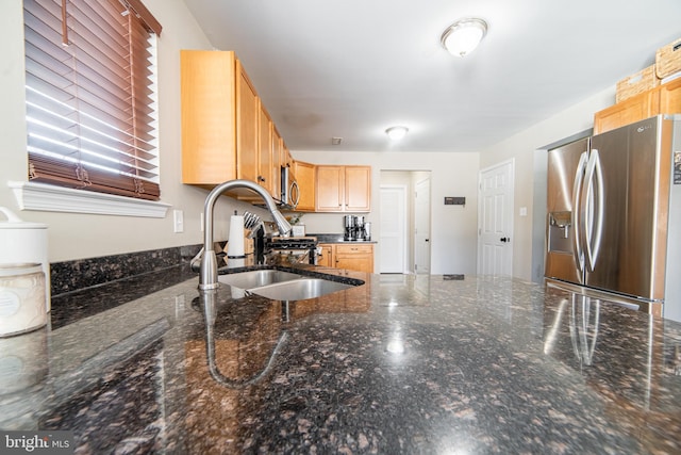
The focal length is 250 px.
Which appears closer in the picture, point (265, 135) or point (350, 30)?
point (350, 30)

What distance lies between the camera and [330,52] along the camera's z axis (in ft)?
6.10

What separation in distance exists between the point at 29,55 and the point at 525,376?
133 cm

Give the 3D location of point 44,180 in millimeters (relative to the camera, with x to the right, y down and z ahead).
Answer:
(-846, -134, 722)

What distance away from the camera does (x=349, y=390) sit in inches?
11.9

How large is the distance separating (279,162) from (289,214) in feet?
5.80

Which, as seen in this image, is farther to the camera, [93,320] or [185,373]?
[93,320]

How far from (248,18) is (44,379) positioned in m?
1.94

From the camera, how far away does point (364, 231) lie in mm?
4270

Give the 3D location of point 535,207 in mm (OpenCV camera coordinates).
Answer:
(2446, -253, 3168)

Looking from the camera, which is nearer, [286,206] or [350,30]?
[350,30]

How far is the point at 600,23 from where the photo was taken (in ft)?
5.21

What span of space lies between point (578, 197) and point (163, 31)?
2896 mm

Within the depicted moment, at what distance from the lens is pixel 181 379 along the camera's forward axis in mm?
325

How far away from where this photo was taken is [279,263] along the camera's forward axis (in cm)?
148

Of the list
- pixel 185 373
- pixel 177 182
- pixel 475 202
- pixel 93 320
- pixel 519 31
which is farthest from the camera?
pixel 475 202

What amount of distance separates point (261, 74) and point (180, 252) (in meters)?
1.62

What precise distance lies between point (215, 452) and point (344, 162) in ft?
14.1

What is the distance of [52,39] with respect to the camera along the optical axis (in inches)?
29.7

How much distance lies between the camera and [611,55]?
1.89 metres

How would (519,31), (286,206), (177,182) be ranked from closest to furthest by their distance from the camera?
(177,182) < (519,31) < (286,206)

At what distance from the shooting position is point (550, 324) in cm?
53

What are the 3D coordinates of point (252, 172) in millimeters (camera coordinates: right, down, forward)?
(-576, -363, 1659)
